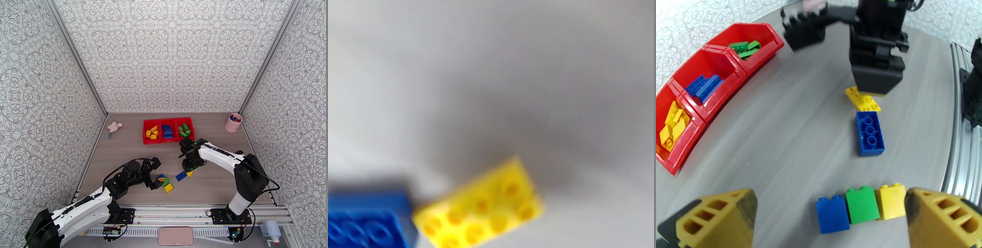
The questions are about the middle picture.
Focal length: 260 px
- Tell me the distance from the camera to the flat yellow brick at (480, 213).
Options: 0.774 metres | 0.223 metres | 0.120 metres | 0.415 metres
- 0.120 metres
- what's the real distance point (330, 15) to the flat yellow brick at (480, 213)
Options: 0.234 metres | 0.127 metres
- 0.127 metres
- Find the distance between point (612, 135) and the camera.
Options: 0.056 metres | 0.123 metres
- 0.123 metres
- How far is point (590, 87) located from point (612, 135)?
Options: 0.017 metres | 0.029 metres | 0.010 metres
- 0.029 metres
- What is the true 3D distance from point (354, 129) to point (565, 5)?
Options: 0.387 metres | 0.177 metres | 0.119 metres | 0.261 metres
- 0.119 metres
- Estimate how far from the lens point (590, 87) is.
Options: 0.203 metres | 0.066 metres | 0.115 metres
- 0.115 metres
